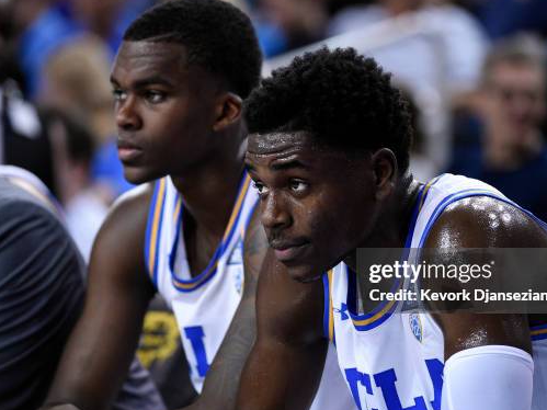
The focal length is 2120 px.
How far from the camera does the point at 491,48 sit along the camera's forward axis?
13.0 meters

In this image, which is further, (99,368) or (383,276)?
(99,368)

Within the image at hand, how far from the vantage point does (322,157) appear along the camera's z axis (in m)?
4.69

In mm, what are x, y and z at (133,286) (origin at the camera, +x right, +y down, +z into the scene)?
(-440, 256, 6650)

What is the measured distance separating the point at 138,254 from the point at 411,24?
7.81 metres

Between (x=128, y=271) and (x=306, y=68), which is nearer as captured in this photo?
(x=306, y=68)

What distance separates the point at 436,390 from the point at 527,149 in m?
6.87

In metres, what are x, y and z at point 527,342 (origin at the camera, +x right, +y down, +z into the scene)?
(0.52, 0.28, 4.33)

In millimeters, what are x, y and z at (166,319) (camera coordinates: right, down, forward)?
(-373, 398, 7360)

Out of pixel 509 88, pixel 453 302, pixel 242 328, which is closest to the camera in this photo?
pixel 453 302

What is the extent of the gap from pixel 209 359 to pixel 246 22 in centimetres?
104

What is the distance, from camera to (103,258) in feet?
21.6

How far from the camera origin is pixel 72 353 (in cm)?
641

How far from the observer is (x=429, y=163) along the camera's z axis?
1176cm

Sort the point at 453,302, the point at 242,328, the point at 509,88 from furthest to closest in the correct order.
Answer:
the point at 509,88
the point at 242,328
the point at 453,302

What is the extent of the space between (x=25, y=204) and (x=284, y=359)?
4.44ft

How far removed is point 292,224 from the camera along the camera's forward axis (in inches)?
187

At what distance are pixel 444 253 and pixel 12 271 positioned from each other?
209 centimetres

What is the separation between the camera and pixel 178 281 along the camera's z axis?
654 centimetres

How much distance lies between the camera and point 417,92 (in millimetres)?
13076

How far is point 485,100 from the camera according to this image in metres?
12.4

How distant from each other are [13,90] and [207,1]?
185 inches

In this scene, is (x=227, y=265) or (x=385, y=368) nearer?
(x=385, y=368)
